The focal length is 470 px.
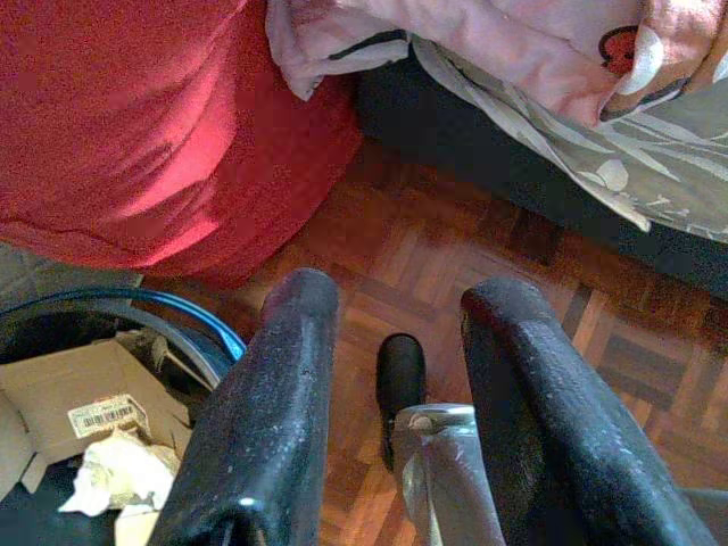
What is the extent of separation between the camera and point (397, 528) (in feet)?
2.209

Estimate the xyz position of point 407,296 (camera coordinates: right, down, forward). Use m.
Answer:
(0.058, 0.048, 0.710)

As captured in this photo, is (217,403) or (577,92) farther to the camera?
(577,92)

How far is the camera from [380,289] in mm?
711

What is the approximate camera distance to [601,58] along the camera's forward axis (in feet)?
1.047

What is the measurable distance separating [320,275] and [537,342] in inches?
1.91

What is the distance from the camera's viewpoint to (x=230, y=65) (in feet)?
1.255

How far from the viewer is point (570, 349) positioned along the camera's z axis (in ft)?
0.230

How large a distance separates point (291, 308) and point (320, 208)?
25.52 inches

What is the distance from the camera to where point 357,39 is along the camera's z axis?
1.351 ft

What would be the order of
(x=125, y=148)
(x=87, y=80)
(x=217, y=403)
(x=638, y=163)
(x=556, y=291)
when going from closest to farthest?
(x=217, y=403) < (x=87, y=80) < (x=125, y=148) < (x=638, y=163) < (x=556, y=291)

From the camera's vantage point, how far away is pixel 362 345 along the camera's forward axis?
705mm

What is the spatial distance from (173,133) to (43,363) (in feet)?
1.018

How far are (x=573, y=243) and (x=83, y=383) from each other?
68.2 cm

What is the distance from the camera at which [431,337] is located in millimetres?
705

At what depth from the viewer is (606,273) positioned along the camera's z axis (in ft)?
2.338

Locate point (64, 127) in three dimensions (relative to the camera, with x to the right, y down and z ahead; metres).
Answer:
(-0.150, -0.067, 0.225)

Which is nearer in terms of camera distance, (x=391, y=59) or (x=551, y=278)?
(x=391, y=59)

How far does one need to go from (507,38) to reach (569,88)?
0.190 ft

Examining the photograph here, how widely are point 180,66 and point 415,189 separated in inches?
19.48

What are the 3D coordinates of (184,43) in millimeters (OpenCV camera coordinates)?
(-99, -118, 247)

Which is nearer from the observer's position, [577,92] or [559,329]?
[559,329]

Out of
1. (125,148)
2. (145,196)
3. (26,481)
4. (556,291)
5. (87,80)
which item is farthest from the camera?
(556,291)
